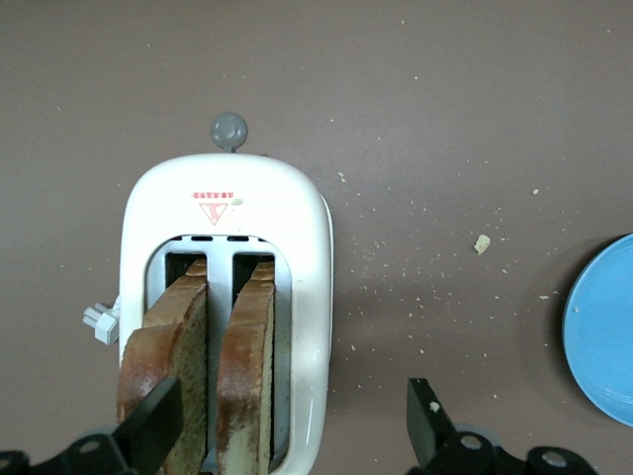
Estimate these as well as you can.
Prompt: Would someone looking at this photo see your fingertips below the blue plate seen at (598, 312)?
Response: Yes.

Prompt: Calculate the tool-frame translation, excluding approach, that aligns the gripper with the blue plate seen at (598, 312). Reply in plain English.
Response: Move the gripper 289 mm to the right and 27 mm down.

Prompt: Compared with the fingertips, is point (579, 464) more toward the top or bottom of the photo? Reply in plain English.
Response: Point (579, 464) is closer to the bottom edge than the fingertips.

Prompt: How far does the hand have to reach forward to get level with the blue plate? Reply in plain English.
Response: 214 mm.

